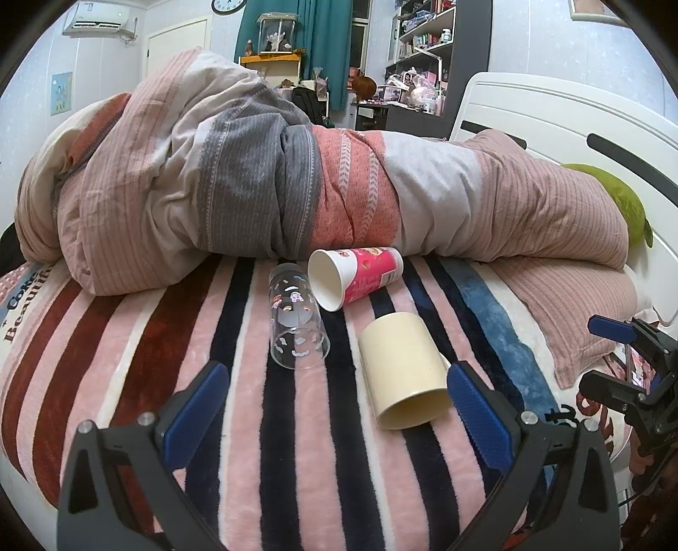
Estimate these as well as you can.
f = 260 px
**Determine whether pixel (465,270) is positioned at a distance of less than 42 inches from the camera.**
Yes.

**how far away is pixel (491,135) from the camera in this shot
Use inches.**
21.7 inches from the camera.

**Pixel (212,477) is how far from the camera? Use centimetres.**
About 16.4 centimetres from the camera.

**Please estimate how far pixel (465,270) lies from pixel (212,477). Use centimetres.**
roughly 49.9 centimetres

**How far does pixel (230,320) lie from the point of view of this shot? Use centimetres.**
Maybe 31.4 centimetres.

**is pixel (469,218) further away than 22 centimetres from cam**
Yes.

